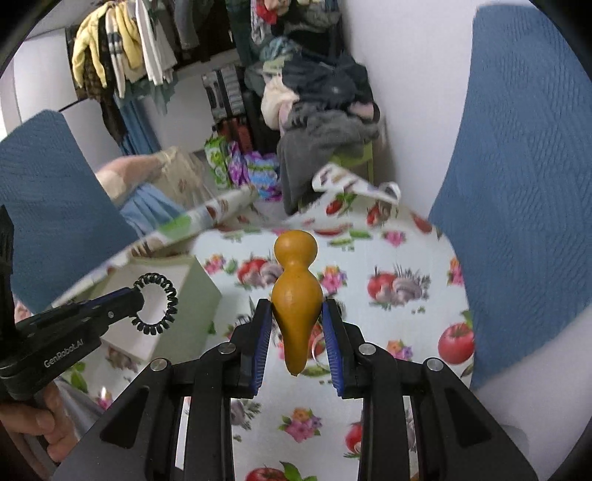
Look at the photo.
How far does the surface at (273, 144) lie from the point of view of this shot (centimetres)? 147.1cm.
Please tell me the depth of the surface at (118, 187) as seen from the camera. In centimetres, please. The camera is 46.4cm from the surface at (118, 187).
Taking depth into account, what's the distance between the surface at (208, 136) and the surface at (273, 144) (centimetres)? About 106.6cm apart.
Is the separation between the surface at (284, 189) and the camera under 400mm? nope
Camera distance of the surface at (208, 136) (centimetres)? The camera is 206.8cm from the surface at (208, 136).
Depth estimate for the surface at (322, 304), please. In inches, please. It's roughly 4.7in from the lens.
